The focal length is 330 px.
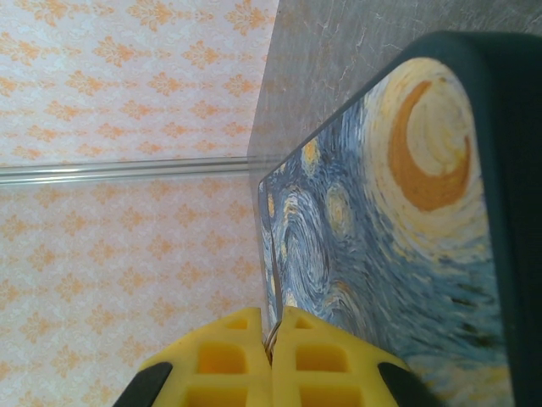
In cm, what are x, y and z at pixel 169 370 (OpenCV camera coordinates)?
(-2.0, 3.2, 6.1)

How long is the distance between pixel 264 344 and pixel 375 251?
0.107ft

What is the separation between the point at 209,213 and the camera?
0.804m

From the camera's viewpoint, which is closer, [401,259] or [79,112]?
[401,259]

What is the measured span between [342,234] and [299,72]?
297mm

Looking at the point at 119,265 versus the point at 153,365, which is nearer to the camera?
the point at 153,365

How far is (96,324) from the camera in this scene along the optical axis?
0.681 meters

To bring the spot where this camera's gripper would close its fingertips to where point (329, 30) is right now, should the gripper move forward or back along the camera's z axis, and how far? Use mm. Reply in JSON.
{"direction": "forward", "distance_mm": 175}

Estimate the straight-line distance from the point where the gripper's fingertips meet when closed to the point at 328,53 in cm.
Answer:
24.3

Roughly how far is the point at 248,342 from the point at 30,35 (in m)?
0.542

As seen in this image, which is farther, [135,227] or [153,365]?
[135,227]

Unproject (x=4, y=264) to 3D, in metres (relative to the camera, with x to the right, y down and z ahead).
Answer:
(-0.567, 0.135, 0.690)

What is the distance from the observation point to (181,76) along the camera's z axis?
1.781ft

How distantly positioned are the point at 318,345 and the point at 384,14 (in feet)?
0.625

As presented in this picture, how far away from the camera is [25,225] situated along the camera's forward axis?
2.371 feet

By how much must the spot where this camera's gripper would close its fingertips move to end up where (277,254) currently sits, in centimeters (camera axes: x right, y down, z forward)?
(0.1, -1.0, 6.4)

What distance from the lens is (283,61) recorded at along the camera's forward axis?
41.4 centimetres

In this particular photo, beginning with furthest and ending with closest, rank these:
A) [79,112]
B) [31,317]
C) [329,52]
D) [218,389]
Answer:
[31,317], [79,112], [329,52], [218,389]

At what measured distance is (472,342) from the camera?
0.172 ft

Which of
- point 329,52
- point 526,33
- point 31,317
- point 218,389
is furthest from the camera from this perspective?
point 31,317

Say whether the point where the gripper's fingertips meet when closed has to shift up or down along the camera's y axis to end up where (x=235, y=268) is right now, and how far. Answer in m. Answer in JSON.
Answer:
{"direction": "down", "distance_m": 0.121}

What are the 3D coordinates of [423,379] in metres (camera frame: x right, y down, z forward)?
(0.029, 0.034, 0.063)

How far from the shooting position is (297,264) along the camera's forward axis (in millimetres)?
131

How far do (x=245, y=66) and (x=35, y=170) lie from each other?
55.1cm

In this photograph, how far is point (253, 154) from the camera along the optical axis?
0.701 metres

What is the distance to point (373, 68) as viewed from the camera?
0.207 metres

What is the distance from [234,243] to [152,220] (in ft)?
0.656
